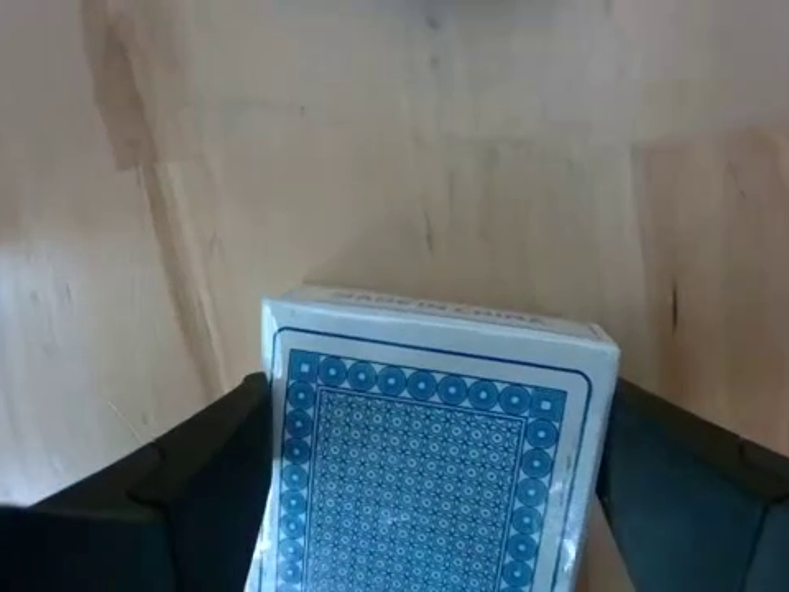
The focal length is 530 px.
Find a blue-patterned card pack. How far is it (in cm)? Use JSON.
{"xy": [441, 400], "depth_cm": 8.9}
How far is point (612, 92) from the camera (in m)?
0.10
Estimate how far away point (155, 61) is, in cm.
11.0
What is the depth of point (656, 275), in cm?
10.2
